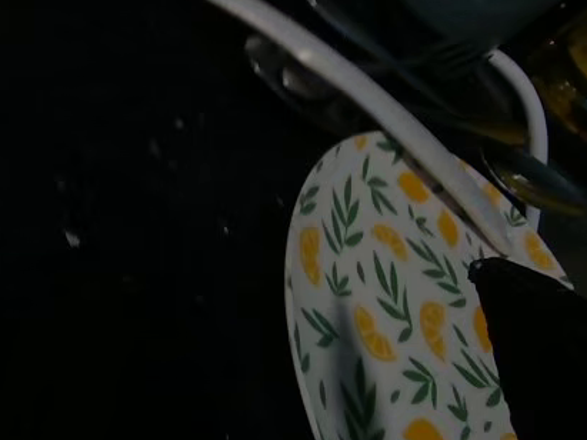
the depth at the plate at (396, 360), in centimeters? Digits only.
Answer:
20.3
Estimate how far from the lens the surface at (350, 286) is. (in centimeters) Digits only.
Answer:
20.4
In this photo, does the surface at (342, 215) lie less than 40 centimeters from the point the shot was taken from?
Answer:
yes
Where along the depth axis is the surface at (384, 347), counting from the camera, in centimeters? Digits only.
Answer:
20.2
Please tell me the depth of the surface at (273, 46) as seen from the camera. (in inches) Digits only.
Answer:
9.0
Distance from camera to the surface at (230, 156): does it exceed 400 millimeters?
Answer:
no
